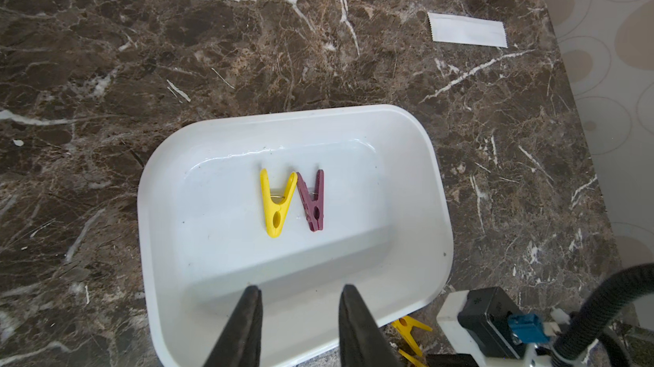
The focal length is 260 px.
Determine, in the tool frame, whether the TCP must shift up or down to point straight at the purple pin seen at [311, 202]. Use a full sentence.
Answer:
For pointing at the purple pin seen at [311, 202], the required vertical shift in the gripper's frame is down.
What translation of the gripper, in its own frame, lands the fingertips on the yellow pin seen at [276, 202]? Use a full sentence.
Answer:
In gripper coordinates, the offset from the fingertips to the yellow pin seen at [276, 202] is 0.8 inches left, 2.4 inches down and 5.3 inches forward.
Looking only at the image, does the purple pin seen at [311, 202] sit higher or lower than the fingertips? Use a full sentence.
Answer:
The purple pin seen at [311, 202] is higher in the image.
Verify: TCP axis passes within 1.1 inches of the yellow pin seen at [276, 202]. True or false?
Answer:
False.
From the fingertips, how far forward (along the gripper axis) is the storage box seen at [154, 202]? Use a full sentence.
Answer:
Moving straight along its axis, the tool tip reaches the level of the storage box after 2.9 inches.
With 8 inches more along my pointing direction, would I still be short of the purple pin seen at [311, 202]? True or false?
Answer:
False.
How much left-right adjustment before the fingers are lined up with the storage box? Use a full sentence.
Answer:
The lateral move that lines the hand up with the storage box is 3.6 inches left.
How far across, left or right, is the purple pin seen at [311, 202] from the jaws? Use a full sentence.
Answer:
The side offset from the fingertips to the purple pin seen at [311, 202] works out to 0.5 inches right.
